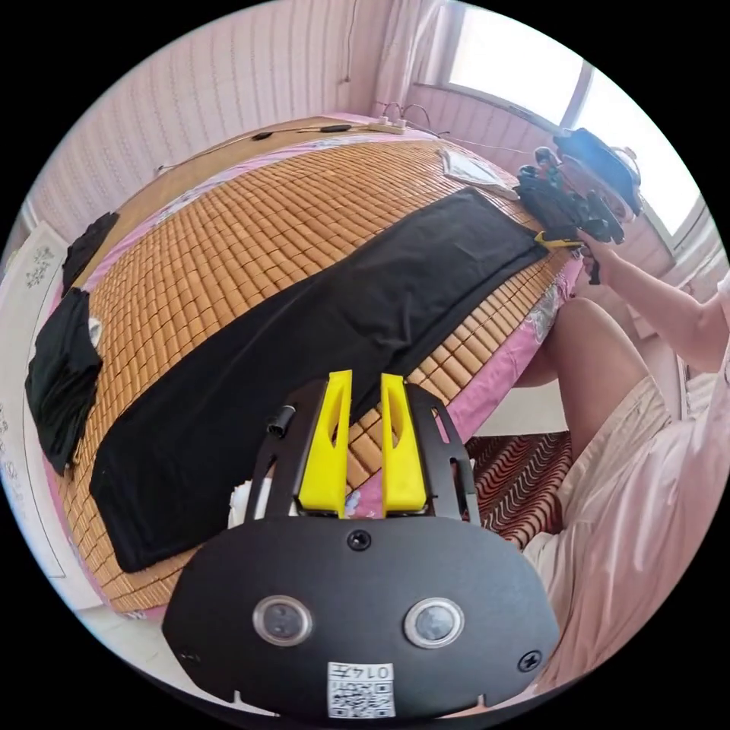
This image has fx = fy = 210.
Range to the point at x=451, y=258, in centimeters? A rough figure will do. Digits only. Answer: 33
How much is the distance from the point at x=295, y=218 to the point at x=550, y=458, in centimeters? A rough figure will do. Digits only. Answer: 67
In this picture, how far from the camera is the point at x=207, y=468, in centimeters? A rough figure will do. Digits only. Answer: 19
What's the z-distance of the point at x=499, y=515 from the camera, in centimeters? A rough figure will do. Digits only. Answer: 27
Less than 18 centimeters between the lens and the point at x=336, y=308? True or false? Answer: False.
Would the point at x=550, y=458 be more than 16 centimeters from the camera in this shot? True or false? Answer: True.
